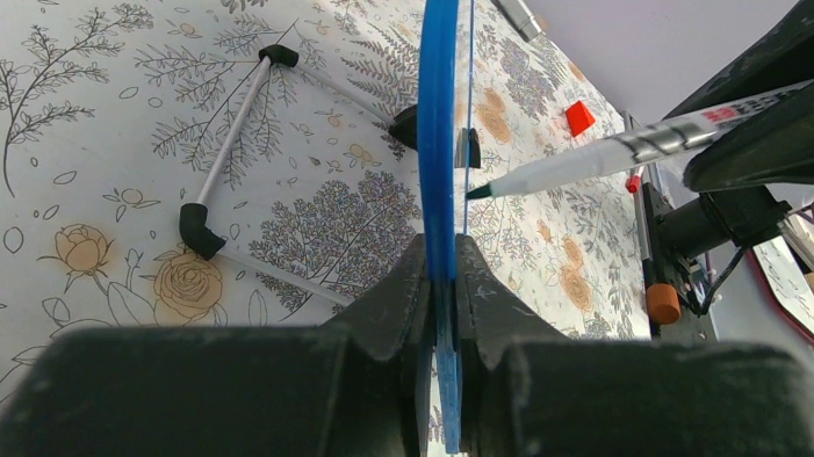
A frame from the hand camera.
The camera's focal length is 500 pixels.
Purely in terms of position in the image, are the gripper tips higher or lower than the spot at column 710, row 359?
Higher.
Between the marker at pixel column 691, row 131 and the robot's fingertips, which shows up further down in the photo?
The robot's fingertips.
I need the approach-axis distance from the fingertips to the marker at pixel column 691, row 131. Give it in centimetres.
1.4 cm.
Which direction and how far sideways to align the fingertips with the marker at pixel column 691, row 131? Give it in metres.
Right: 0.067 m.
